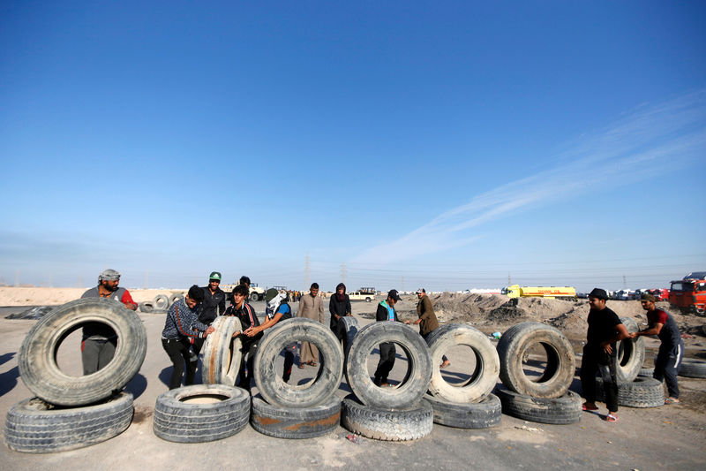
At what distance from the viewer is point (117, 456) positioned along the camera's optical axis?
4.27 m

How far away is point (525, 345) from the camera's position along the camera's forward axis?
6371 mm

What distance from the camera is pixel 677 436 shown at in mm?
5520

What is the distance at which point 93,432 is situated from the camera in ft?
14.8

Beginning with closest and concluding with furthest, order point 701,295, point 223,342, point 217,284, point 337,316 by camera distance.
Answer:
point 223,342 < point 217,284 < point 337,316 < point 701,295

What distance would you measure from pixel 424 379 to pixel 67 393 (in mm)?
4760

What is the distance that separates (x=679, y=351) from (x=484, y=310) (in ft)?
78.3

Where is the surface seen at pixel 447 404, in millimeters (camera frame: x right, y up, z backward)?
(1439, -2556, -5637)

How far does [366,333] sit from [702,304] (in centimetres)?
3388

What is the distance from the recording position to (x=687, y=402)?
721 centimetres

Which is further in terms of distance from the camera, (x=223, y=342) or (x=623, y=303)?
(x=623, y=303)

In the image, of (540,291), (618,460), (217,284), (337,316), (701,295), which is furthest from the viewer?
(540,291)

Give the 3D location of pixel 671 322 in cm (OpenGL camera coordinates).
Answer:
(614, -169, -718)

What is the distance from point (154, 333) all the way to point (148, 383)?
9277 millimetres

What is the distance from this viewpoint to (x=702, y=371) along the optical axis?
9.15 metres

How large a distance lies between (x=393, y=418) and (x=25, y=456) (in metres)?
4.34

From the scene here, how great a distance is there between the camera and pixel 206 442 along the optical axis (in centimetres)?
471

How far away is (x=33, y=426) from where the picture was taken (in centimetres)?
428

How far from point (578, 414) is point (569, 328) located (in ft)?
63.4

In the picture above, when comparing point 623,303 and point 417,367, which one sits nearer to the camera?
point 417,367

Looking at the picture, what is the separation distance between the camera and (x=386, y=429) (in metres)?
5.02

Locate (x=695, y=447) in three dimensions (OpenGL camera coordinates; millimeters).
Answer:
(4698, -2902, -5094)

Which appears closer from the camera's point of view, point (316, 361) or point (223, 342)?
point (223, 342)
